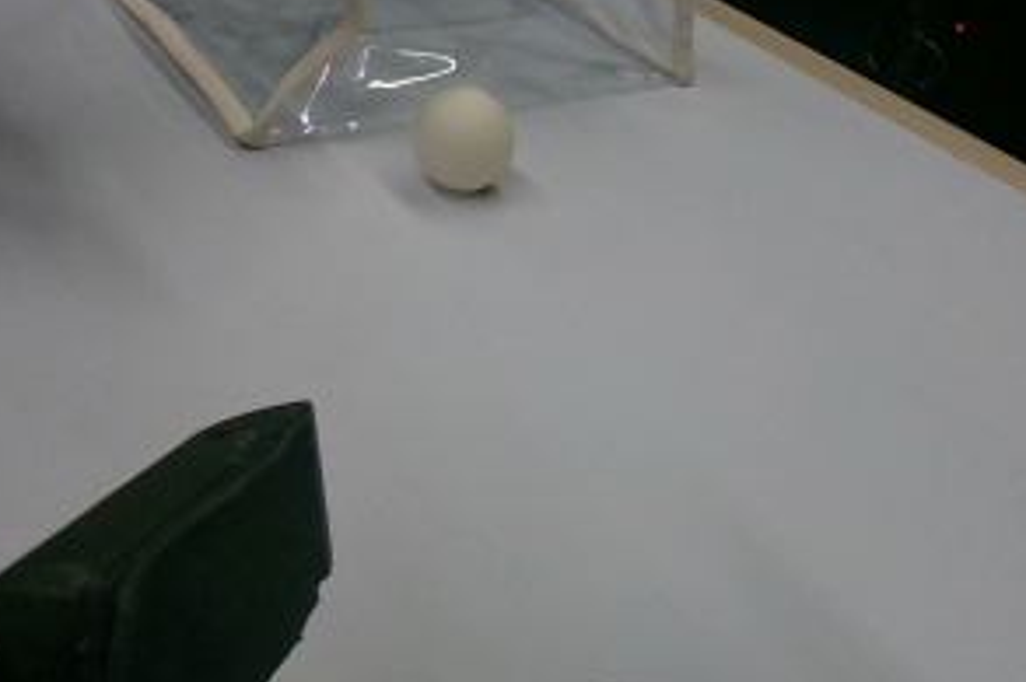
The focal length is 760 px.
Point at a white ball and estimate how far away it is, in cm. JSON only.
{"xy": [463, 127], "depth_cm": 28.7}
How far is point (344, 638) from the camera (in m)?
0.171
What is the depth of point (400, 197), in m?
0.301
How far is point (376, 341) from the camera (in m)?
0.241
